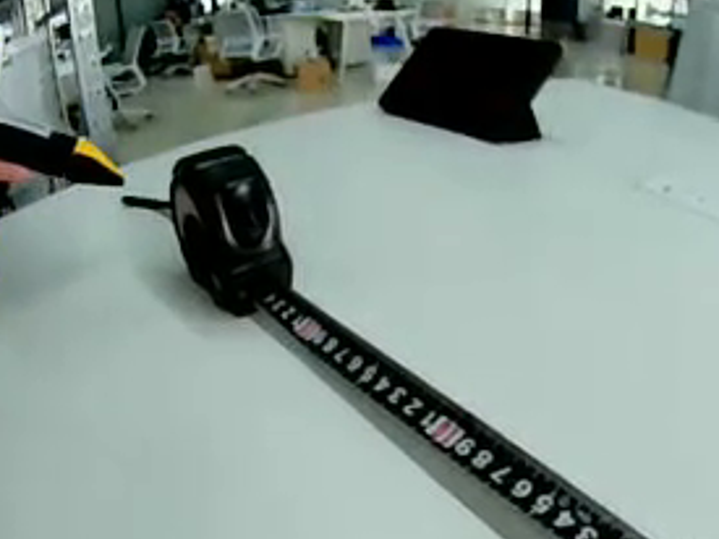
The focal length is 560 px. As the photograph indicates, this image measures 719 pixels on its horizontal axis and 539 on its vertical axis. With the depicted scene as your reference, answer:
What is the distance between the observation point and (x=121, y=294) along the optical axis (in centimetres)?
32.3

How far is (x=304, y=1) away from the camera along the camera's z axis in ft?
18.18

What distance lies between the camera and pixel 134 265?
0.36m

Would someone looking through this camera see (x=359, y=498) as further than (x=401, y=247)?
No

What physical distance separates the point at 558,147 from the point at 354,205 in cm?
25.7

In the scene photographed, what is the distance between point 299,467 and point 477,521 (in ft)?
0.23

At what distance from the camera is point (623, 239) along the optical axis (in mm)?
352

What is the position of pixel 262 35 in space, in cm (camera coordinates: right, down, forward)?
(-87.4, -212.4, 461.5)

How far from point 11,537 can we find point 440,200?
1.169ft

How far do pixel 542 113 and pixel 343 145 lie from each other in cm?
30.0

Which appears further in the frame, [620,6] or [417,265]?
[620,6]

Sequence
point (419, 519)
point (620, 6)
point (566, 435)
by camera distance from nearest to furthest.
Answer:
point (419, 519)
point (566, 435)
point (620, 6)

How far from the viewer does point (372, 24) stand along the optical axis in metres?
4.44

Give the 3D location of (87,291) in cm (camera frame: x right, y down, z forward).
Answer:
(-17.8, 0.9, 33.2)

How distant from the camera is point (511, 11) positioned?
5.50 meters

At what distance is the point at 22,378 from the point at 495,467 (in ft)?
0.81

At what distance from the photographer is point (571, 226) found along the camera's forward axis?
372mm

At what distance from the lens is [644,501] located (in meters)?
0.17

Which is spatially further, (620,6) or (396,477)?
(620,6)

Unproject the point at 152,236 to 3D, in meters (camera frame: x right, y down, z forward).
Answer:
(-0.157, -0.029, 0.403)

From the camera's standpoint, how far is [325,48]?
4.41m

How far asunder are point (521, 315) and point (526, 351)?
0.03 metres

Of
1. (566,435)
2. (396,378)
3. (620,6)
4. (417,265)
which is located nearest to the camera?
(566,435)
